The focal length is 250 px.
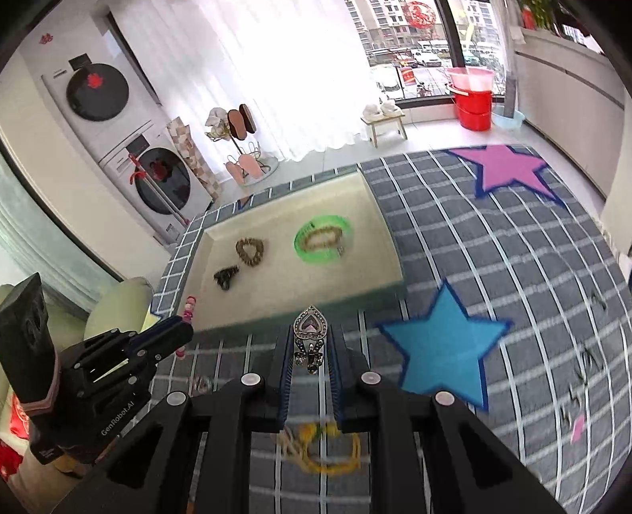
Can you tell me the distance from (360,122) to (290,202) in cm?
156.0

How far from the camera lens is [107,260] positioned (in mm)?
729

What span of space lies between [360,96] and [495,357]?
176.4 centimetres

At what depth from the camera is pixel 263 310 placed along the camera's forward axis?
0.913 ft

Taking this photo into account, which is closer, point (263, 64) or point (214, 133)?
point (263, 64)

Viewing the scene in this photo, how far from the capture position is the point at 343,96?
1.44m

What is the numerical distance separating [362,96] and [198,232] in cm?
154.9

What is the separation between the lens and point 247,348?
0.26 metres

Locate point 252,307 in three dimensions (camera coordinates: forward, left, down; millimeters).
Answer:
(286, 76, 61)

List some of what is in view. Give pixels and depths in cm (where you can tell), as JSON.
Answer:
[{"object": "brooch", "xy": [311, 338], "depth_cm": 12.3}, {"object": "tray", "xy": [379, 222]}, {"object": "grey checked worktop", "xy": [494, 258], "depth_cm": 21.5}]

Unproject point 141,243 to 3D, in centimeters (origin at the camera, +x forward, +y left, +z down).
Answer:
(91.7, 79.3, -7.4)

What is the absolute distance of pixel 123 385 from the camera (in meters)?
0.10

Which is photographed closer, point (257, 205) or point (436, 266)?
point (436, 266)

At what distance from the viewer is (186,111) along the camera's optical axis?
153.9 cm

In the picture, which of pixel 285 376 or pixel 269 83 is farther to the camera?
pixel 269 83

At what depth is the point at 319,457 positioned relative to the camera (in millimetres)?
157

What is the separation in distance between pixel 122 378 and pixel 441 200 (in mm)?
378

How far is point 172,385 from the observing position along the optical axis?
0.25m
